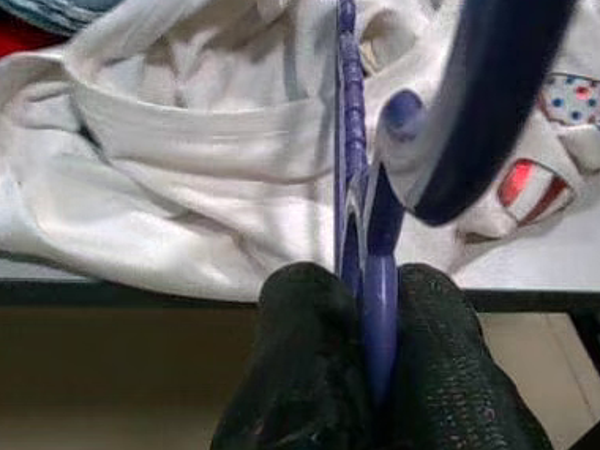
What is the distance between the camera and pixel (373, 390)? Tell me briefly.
Pixel (373, 390) sits 6.9cm from the camera.
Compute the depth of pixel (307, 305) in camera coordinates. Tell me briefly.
The z-distance from the camera to pixel (307, 305) is 7.7cm.
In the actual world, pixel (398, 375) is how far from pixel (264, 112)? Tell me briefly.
The straight-line distance between pixel (398, 375) and pixel (264, 112) is 19.2cm.
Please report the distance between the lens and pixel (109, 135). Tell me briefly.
From the lens, pixel (109, 135) is about 23.7cm away.
